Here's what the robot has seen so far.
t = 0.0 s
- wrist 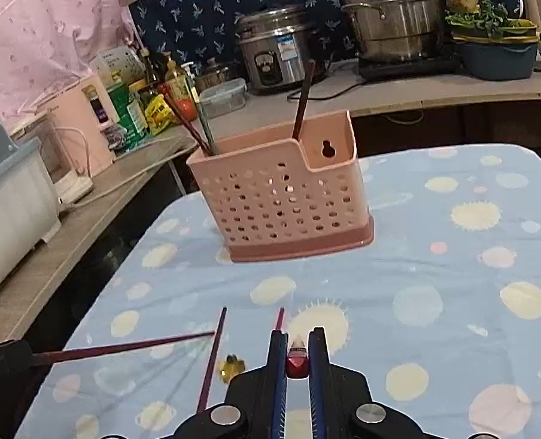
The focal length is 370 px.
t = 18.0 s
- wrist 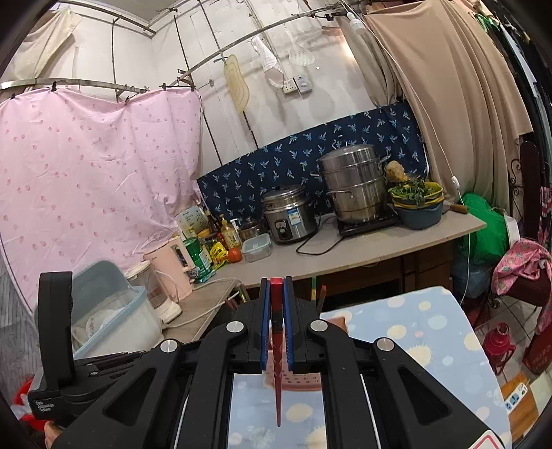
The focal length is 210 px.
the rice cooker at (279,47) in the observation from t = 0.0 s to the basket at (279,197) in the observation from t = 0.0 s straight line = 762 mm
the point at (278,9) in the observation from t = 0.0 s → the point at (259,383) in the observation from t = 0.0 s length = 1112 mm
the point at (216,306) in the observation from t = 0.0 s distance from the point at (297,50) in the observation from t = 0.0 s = 860 mm
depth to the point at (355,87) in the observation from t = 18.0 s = 1058 mm
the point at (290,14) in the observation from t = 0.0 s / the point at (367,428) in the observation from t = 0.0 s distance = 1126 mm
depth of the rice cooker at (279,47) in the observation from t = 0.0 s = 1002 mm
